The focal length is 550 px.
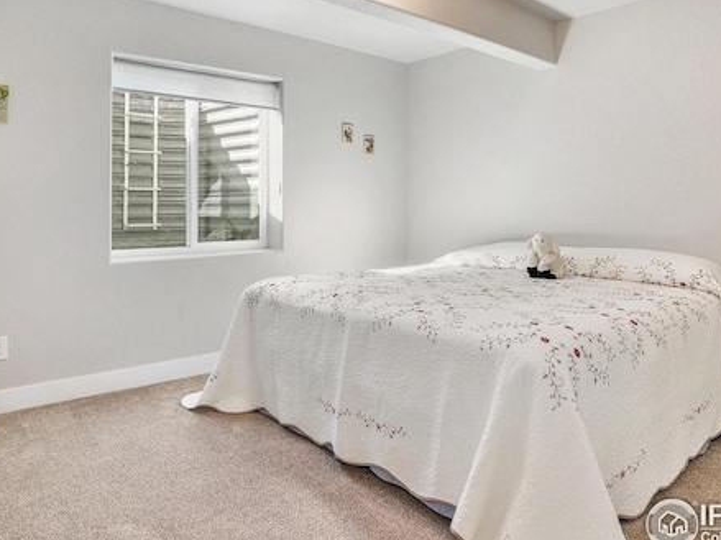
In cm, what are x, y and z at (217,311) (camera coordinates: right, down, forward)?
(-91, 25, 342)

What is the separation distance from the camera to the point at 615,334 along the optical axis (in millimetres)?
1866

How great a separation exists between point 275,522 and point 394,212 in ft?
9.76

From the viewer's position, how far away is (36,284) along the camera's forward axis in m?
2.68

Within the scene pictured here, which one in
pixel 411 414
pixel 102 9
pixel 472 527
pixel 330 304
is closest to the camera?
pixel 472 527

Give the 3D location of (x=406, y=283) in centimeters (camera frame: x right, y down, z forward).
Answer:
(22, 6, 266)

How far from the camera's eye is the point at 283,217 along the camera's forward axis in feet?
12.0

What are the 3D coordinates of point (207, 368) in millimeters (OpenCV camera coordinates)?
(-952, 605, 3371)

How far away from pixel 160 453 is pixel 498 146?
2.87m

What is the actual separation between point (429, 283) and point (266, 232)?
5.00ft

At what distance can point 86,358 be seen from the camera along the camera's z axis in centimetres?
288

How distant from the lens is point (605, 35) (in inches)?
126

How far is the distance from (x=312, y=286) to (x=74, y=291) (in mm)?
1317

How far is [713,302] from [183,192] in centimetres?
292

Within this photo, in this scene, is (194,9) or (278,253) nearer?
(194,9)

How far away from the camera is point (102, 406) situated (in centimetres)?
275

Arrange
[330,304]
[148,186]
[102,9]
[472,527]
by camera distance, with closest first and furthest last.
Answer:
[472,527], [330,304], [102,9], [148,186]

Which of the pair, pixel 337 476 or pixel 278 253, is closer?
pixel 337 476

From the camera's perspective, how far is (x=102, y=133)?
9.27 ft

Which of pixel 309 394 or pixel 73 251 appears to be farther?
pixel 73 251

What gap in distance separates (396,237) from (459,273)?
4.57ft

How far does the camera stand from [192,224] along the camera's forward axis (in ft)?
11.4

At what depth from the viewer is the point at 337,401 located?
7.13 feet
